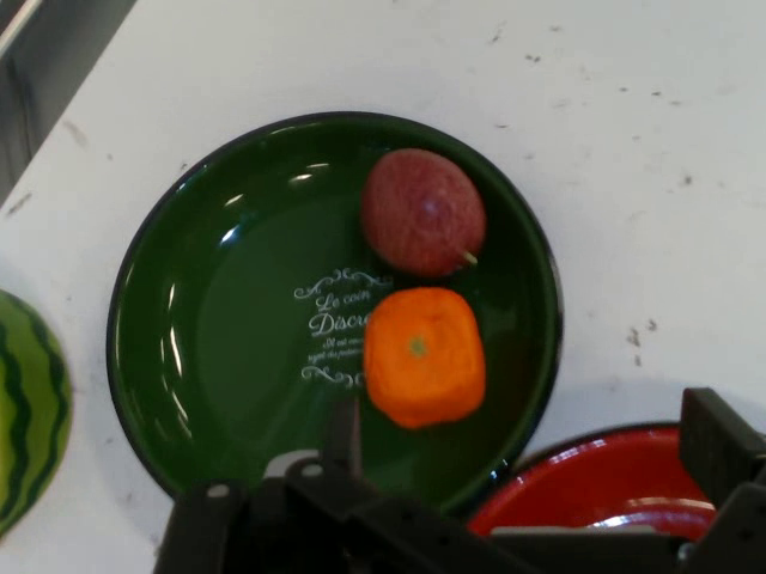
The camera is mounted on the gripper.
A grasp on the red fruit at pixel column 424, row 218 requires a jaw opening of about 60 mm.
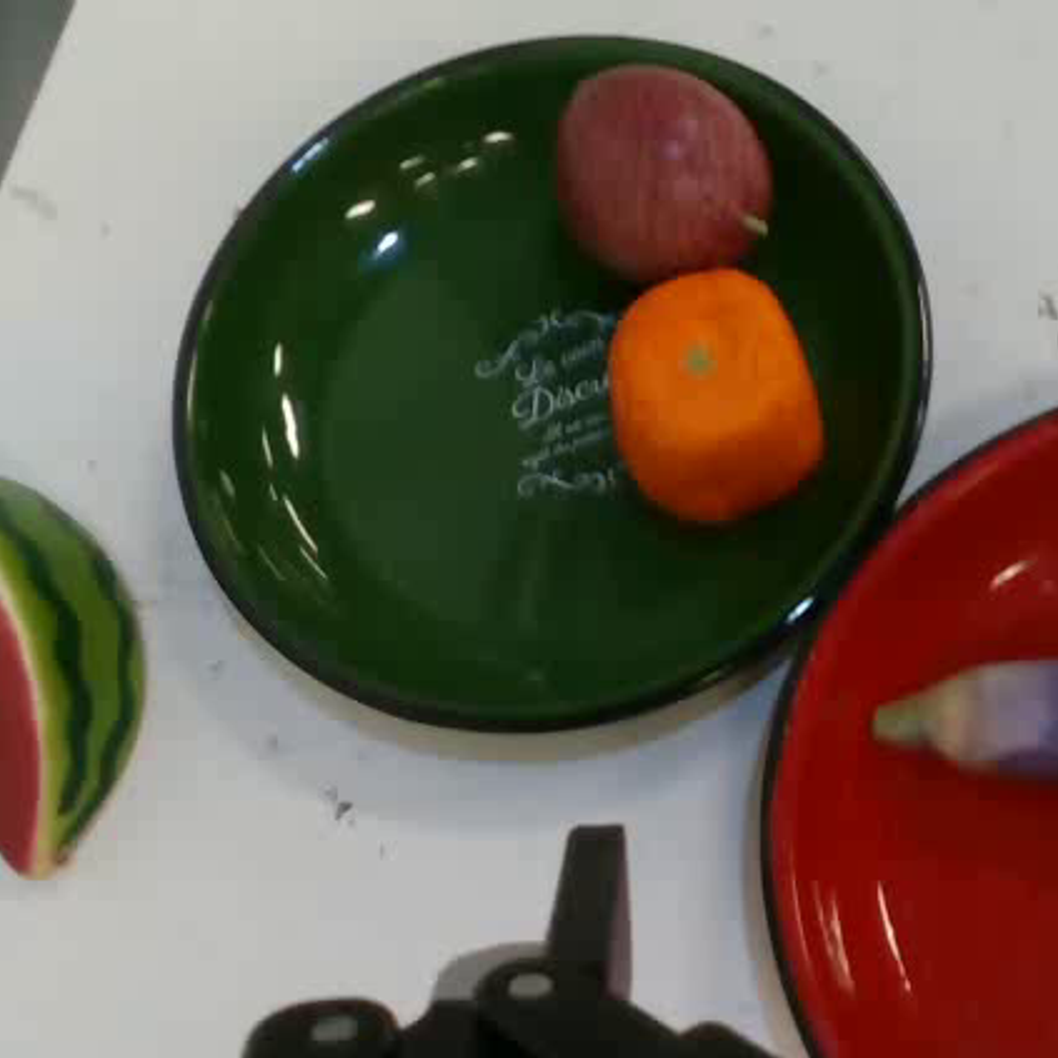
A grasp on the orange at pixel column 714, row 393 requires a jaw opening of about 55 mm.
